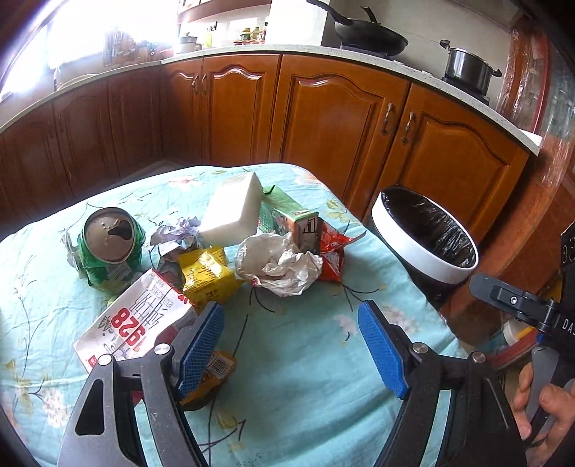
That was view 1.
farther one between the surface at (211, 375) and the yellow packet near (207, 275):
The yellow packet near (207, 275)
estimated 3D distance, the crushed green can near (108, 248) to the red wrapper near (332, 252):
217 mm
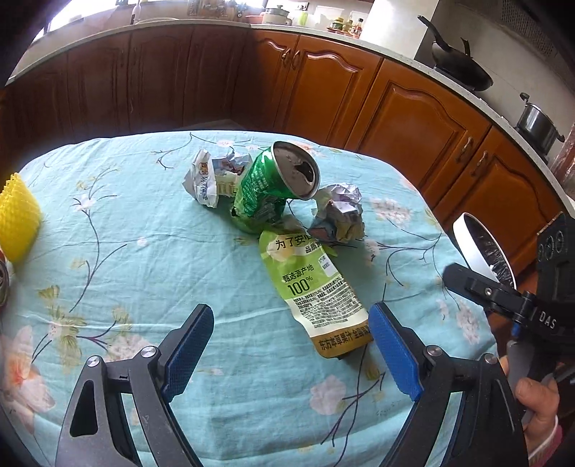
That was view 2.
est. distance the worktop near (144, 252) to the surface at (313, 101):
1000 mm
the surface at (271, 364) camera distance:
141 mm
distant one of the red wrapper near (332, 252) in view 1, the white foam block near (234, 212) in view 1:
The red wrapper
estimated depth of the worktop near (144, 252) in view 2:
165 mm
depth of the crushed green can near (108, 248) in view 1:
134 mm
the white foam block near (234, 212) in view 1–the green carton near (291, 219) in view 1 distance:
53 mm
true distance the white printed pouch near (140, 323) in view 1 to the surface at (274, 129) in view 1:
853 mm
